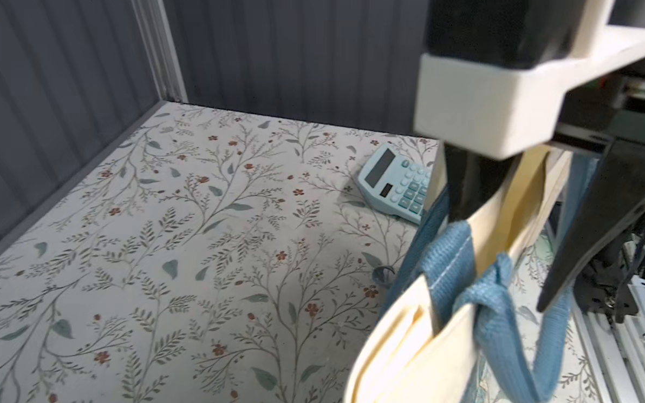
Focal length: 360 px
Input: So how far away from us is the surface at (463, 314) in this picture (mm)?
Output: ~120mm.
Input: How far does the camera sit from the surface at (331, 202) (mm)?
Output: ~563mm.
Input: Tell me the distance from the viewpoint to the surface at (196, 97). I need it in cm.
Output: ~85.1cm.
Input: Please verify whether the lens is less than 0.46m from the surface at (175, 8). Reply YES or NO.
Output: NO.
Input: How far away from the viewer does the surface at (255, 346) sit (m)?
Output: ~0.384m.
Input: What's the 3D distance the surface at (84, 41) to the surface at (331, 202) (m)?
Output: ~0.448m.
